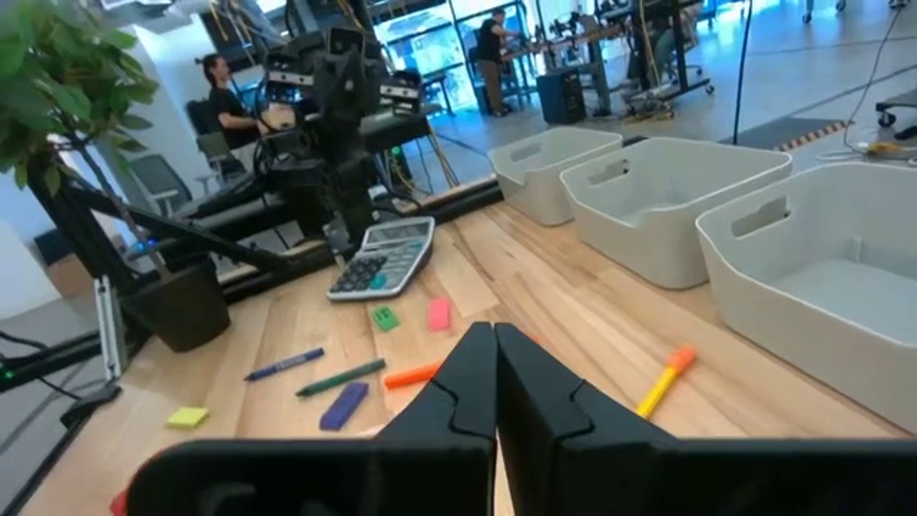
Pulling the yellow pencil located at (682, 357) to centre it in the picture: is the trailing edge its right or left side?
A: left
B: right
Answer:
B: right
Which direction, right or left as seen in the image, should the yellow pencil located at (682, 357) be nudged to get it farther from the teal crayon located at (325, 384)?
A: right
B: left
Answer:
A: right
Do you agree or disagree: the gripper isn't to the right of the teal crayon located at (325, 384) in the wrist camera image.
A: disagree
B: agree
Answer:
A: disagree
